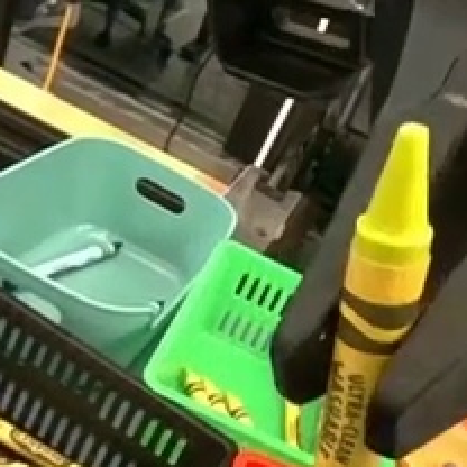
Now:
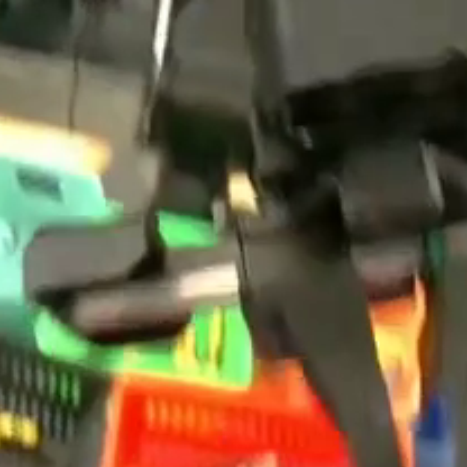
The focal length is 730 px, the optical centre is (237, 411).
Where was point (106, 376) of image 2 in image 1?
[224, 440]
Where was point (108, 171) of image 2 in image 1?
[227, 203]
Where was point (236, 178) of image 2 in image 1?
hidden
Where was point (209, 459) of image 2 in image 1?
out of view
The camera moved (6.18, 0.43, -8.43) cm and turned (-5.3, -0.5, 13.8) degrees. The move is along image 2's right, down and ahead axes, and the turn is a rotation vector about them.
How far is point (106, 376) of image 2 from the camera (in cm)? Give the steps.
Match in image 1: (224, 440)
Lens distortion: small
Without the rotation = (224, 440) rotated by (5.3, 0.5, -13.8) degrees = (230, 375)
Shift in x = 230 - 106 = 124 px
Pixels from centre = 230 - 237 = -7 px
Depth = (focal length * move right - pixels from centre * move ahead) / shift = (730 * 6.18 - (-7) * (-8.43)) / 124 = (4511.4 - 59.01) / 124 = 4452.39 / 124 = 35.9 cm
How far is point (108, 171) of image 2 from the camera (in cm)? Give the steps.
Match in image 1: (227, 203)
Lens distortion: small
Without the rotation = (227, 203) rotated by (5.3, 0.5, -13.8) degrees = (174, 137)
Shift in x = 174 - 108 = 66 px
Pixels from centre = 174 - 237 = -63 px
Depth = (focal length * move right - pixels from centre * move ahead) / shift = (730 * 6.18 - (-63) * (-8.43)) / 66 = (4511.4 - 531.09) / 66 = 3980.31 / 66 = 60.3 cm
